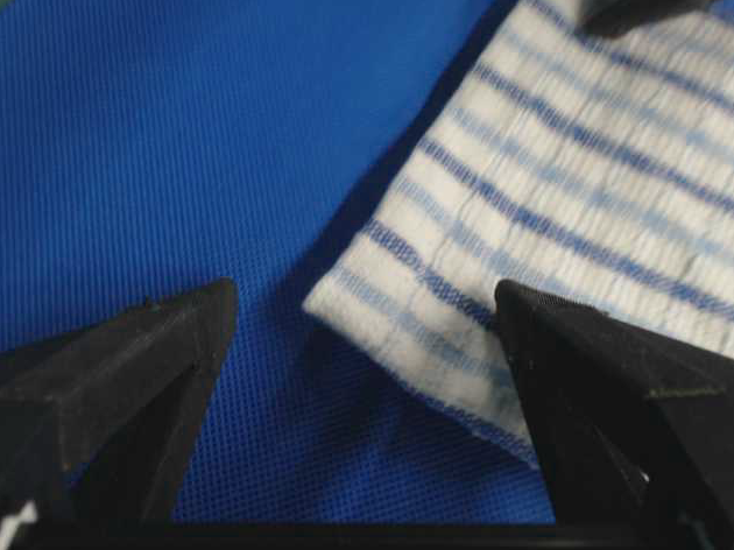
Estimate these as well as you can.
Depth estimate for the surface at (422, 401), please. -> Approximately 15.7cm
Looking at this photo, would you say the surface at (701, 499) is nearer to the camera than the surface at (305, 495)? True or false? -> True
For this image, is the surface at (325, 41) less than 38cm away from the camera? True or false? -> True
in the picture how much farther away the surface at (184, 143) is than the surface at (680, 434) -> Approximately 8.9cm
